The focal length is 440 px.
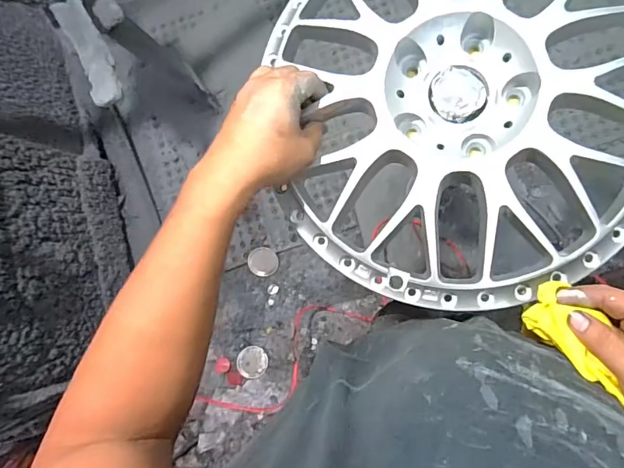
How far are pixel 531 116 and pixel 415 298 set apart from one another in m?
0.200

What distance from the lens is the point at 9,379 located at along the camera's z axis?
0.967 m

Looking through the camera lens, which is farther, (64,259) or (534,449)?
(64,259)

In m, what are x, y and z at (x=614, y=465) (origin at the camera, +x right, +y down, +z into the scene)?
(0.180, 0.138, 0.245)

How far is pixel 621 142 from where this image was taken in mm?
490

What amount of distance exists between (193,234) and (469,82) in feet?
0.910

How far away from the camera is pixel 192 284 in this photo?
1.202 feet

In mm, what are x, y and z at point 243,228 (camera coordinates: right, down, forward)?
(-212, -21, 1489)

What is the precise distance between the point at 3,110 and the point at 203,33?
0.678m

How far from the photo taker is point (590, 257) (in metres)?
0.374

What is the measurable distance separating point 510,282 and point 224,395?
1293mm

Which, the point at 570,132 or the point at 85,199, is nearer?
the point at 570,132

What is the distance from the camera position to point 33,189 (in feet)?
4.132

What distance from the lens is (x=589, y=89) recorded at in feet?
1.169

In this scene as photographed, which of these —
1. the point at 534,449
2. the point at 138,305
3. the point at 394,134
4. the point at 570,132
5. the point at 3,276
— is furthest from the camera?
the point at 3,276

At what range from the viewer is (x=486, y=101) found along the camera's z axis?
40.3 centimetres

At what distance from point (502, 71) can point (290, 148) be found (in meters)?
0.219

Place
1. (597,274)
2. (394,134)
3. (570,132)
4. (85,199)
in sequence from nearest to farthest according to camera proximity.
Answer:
(394,134) < (570,132) < (597,274) < (85,199)

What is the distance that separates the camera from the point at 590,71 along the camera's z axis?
0.358 meters

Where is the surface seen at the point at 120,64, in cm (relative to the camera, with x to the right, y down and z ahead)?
(-60.0, -55.0, 149.5)

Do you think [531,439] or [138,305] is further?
[138,305]

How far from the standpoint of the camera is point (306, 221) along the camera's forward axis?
44.0 cm

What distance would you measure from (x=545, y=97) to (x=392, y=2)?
0.677 feet
